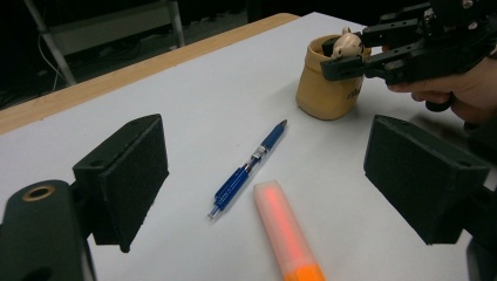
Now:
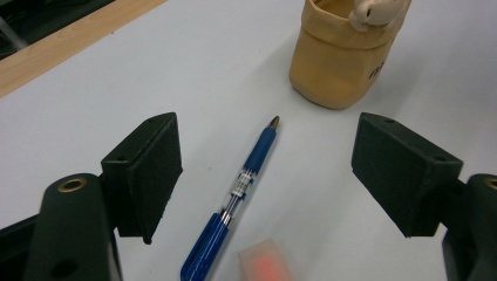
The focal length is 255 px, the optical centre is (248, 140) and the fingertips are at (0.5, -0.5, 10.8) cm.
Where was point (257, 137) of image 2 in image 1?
[271, 131]
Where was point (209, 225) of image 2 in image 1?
[234, 174]
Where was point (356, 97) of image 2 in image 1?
[341, 111]
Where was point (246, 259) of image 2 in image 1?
[260, 188]
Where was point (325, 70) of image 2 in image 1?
[319, 90]
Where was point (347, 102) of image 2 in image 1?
[334, 114]
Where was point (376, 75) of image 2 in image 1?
[354, 99]
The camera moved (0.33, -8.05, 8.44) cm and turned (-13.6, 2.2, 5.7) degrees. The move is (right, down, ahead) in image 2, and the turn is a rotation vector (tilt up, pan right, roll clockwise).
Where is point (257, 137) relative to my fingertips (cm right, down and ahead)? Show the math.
Same point in image 1: (271, 131)
Lens distortion: small
With the camera's turn undone = (271, 131) rotated by (13.6, -2.2, -5.7) degrees = (258, 67)
Parallax in y = 67 − 137 = -70 px
Pixels from centre = 67 − 140 = -73 px
Depth = (focal length × move down − pixels from centre × move ahead) / parallax = (255 × (-8.05) − (-73) × 8.44) / (-70) = (-2052.75 − (-616.12)) / (-70) = -1436.63 / (-70) = 20.5 cm
Right of the camera = (x − centre x) × depth / focal length = (257 − 248) × 20.5 / 255 = 0.7 cm
Down from the camera = (y − centre y) × depth / focal length = (137 − 140) × 20.5 / 255 = -0.2 cm
From the fingertips = (right, down, depth) − fingertips = (0.7, -0.2, 20.5) − (0.5, -0.5, 10.8) = (0.2, 0.3, 9.7) cm
Would the fingertips close on that exact spot? no
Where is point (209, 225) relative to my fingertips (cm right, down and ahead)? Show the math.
Same point in image 1: (234, 174)
Lens distortion: small
With the camera's turn undone = (234, 174) rotated by (13.6, -2.2, -5.7) degrees = (225, 115)
Parallax in y = 115 − 225 = -110 px
Pixels from centre = 115 − 140 = -25 px
Depth = (focal length × move down − pixels from centre × move ahead) / parallax = (255 × (-8.05) − (-25) × 8.44) / (-110) = (-2052.75 − (-211)) / (-110) = -1841.75 / (-110) = 16.7 cm
Right of the camera = (x − centre x) × depth / focal length = (209 − 248) × 16.7 / 255 = -2.6 cm
Down from the camera = (y − centre y) × depth / focal length = (225 − 140) × 16.7 / 255 = 5.6 cm
From the fingertips = (right, down, depth) − fingertips = (-2.6, 5.6, 16.7) − (0.5, -0.5, 10.8) = (-3.1, 6.1, 5.9) cm
Would the fingertips close on that exact spot? no
